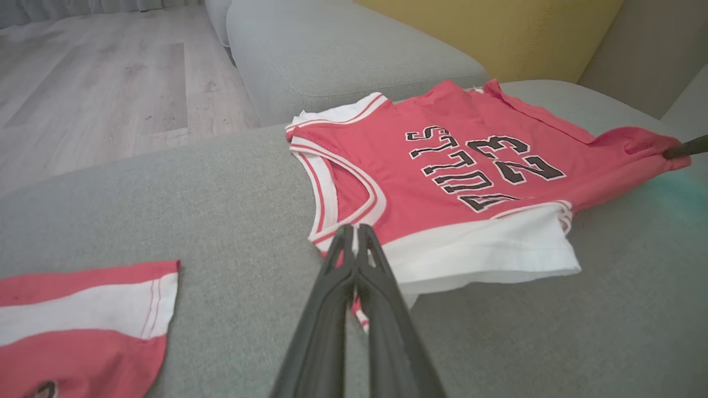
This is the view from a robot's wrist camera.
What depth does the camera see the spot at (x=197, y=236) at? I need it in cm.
around 23.0 centimetres
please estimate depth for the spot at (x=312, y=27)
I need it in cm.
around 75.1 centimetres
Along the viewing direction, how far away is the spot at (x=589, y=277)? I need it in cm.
around 22.4 centimetres
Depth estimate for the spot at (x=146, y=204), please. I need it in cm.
around 25.9 centimetres
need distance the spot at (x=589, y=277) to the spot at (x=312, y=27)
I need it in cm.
around 84.3 centimetres
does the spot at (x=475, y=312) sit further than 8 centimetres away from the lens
yes
